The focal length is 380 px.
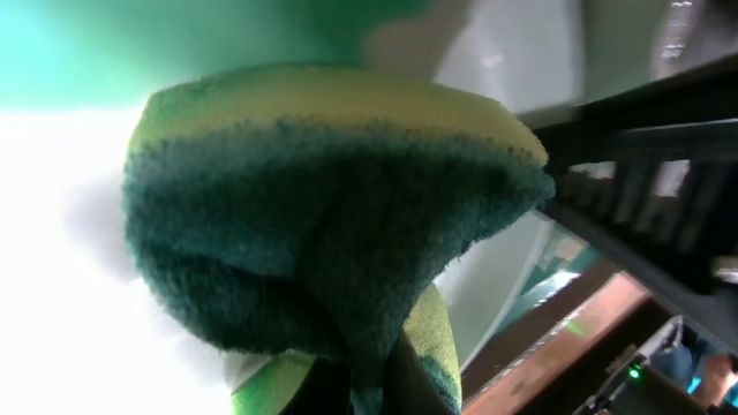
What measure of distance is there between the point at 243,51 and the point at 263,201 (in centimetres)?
2.8

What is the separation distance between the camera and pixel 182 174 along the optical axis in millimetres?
66

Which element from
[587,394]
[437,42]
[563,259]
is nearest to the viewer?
[437,42]

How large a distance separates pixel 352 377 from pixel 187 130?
5.2cm

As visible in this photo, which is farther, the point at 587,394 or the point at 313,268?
the point at 587,394

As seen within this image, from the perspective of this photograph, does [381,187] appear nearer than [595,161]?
Yes

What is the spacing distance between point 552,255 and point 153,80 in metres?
0.19

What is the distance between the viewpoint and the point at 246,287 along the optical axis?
0.08 m

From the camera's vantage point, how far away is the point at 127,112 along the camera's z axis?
6.4 centimetres

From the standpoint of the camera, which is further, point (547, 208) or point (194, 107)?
point (547, 208)

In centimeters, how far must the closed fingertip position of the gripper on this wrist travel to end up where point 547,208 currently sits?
6.4

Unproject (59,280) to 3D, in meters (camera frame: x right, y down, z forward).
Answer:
(-0.062, 0.015, 0.074)

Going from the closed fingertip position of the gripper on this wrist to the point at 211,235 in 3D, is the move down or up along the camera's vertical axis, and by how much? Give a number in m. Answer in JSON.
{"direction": "up", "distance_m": 0.028}

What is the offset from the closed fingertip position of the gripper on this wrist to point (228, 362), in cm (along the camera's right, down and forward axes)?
(-4.0, 1.1, 1.2)

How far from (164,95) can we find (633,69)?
0.557 feet

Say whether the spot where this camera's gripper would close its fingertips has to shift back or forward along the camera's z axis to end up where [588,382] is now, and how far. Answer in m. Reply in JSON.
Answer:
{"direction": "forward", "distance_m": 0.242}

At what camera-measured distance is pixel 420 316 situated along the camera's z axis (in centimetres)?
10.5

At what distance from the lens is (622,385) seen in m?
0.35

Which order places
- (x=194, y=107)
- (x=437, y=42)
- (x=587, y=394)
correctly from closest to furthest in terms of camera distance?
(x=194, y=107), (x=437, y=42), (x=587, y=394)

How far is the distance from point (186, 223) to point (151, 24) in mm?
34

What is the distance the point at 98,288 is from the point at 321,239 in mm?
50

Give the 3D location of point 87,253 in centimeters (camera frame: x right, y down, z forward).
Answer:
(-5.7, 0.9, 7.4)

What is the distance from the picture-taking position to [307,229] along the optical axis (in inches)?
2.85

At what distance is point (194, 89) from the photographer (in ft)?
0.22

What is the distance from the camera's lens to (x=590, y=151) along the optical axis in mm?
93

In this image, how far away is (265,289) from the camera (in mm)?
78

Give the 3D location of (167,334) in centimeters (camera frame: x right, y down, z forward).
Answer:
(-5.1, 3.2, 9.3)
